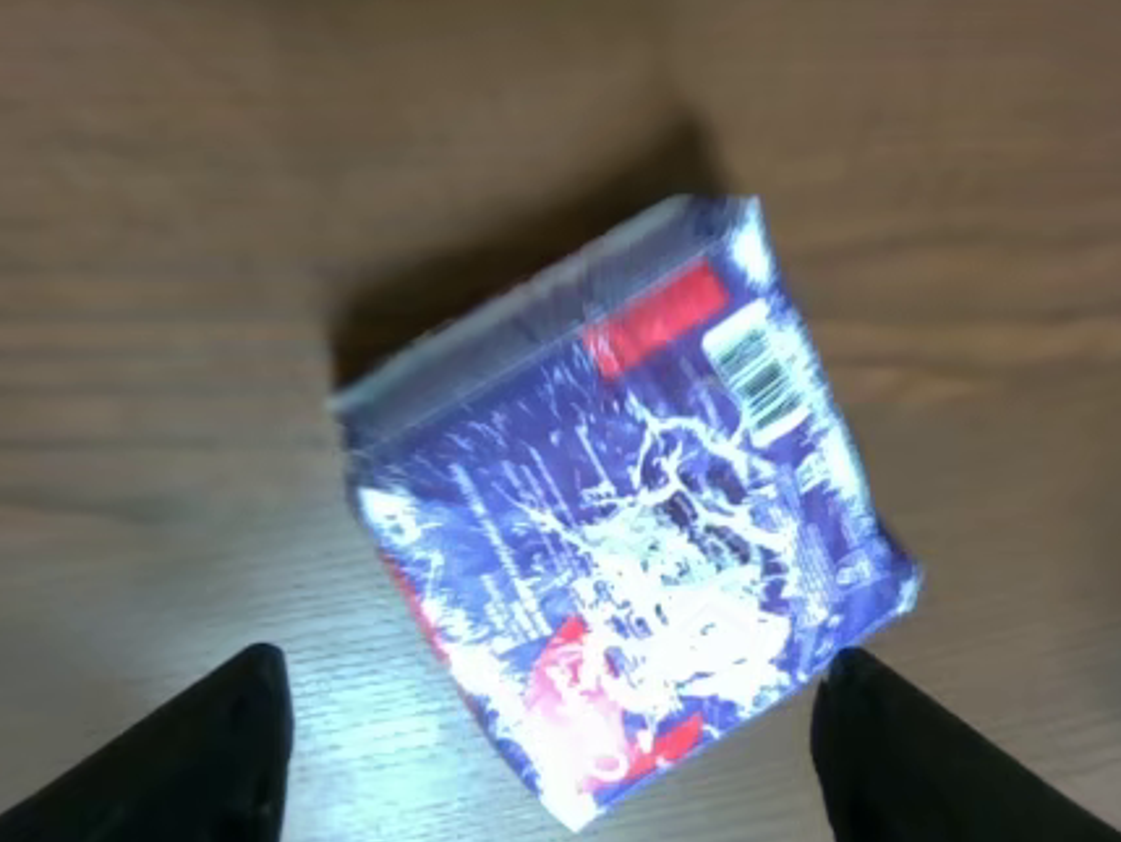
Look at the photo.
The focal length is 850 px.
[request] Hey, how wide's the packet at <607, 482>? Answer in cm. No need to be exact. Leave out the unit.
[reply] 12
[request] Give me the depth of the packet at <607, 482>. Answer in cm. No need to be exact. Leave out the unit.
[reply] 20
